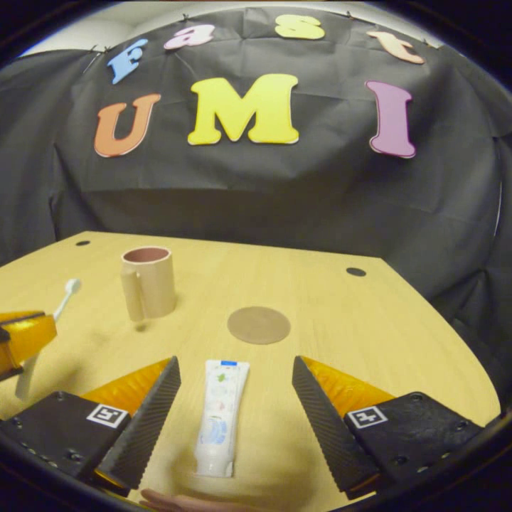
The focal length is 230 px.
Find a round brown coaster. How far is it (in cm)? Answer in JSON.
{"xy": [259, 324], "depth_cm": 32.1}
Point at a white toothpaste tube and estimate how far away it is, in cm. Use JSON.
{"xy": [220, 415], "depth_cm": 16.2}
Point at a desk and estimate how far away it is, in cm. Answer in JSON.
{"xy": [387, 340], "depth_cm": 26.8}
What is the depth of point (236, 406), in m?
0.18
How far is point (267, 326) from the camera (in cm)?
31.8
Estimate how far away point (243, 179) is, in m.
0.64
